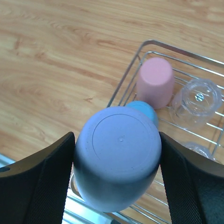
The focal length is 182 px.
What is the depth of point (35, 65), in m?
0.493
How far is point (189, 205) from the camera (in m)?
0.077
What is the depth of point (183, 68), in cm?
43.2
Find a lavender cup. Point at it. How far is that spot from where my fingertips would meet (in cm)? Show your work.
Where the fingertips would meet: at (116, 136), depth ≈ 14.9 cm
Lavender cup: at (117, 156), depth ≈ 11.4 cm
Forward = object depth - fingertip depth = 11.4 - 14.9 = -3.5 cm
Right of the fingertips ≈ 0.1 cm
Down from the fingertips ≈ 0.8 cm
Total distance = √(forward² + right² + down²) = √((-3.5)² + 0.1² + 0.8²) = 3.6 cm
